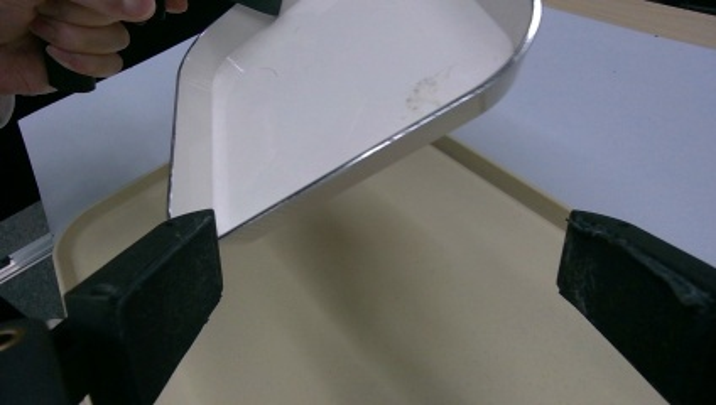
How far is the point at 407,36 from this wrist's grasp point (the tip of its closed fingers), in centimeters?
9.8

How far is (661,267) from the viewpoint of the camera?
68 millimetres

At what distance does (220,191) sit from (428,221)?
12.5 centimetres

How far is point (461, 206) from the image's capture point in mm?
237

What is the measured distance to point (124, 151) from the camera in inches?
13.20

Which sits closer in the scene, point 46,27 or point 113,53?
point 46,27

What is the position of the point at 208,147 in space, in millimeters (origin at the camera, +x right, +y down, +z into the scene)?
(-82, -30, 201)

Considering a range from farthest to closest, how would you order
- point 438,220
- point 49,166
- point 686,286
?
point 49,166 > point 438,220 > point 686,286

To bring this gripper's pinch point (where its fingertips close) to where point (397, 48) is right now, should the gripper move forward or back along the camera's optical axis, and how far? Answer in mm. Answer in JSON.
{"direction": "forward", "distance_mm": 53}

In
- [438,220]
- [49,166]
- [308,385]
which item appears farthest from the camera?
[49,166]

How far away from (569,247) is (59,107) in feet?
1.665

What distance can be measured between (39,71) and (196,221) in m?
0.212

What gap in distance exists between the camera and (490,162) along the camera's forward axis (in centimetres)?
24.0

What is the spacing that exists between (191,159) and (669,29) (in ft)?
1.369

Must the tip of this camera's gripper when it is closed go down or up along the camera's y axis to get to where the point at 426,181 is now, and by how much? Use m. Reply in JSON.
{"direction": "up", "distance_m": 0.021}

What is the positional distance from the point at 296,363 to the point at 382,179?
0.434ft

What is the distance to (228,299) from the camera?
22.1cm

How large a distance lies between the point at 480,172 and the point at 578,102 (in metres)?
0.113

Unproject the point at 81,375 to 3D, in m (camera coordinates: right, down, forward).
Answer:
(-0.044, 0.028, 0.058)

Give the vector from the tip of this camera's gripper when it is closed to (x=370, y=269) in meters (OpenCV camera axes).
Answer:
(-0.001, 0.034, 0.107)

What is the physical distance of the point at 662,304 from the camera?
0.067 metres

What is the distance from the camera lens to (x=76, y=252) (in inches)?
10.24

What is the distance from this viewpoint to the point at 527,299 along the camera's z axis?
19.4 centimetres

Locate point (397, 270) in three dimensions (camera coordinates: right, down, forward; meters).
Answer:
(0.024, 0.040, 0.216)

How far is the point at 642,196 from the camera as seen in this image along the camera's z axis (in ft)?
0.735

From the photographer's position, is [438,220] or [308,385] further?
[438,220]

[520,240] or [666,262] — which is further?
[520,240]
